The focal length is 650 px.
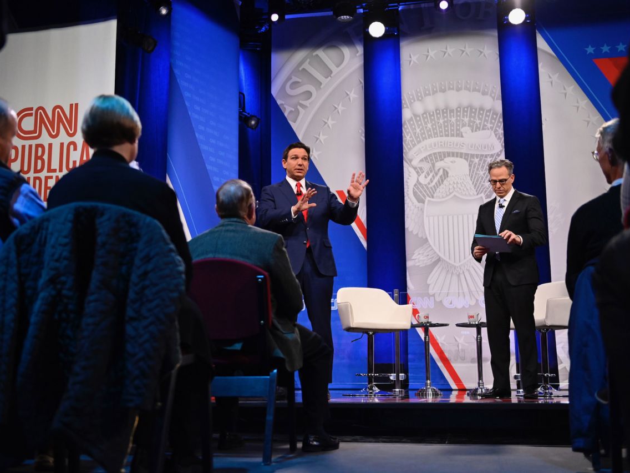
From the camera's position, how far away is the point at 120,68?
247 inches

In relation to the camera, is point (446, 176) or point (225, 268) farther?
point (446, 176)

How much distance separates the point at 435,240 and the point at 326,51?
2.69 metres

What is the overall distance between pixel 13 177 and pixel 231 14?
6.50 m

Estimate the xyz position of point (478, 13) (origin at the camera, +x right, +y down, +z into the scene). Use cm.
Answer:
(192, -262, 769)

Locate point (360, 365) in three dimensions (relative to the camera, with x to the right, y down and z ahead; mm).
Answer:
(506, 1444, 7331)

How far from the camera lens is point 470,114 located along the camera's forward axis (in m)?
7.56

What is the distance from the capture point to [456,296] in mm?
7251

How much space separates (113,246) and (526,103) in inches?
258

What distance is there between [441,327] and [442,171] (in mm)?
1762

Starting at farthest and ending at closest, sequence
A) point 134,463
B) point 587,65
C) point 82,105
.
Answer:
point 587,65
point 82,105
point 134,463

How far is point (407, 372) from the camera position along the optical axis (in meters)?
7.15

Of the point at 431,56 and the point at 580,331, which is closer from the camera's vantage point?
the point at 580,331

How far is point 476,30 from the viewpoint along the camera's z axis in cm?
766

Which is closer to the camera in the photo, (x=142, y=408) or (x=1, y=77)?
(x=142, y=408)

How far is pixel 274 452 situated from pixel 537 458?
1.30 m

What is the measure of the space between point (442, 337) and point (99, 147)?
18.9ft

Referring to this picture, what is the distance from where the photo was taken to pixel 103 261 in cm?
160

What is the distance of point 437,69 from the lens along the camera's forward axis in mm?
7718

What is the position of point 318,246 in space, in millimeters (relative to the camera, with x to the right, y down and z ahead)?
(26, 74, 4716)

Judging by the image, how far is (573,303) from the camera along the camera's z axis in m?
2.62

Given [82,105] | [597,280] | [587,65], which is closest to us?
[597,280]

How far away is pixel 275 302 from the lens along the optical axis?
9.74ft
